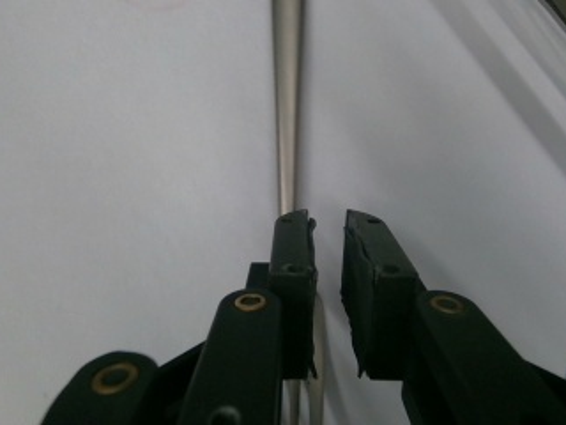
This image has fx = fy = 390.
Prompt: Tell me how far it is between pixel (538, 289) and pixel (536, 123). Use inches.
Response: 2.1 inches

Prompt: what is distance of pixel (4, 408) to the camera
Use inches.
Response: 5.0 inches

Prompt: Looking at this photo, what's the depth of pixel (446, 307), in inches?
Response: 2.7 inches

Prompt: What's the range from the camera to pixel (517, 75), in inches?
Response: 5.0 inches

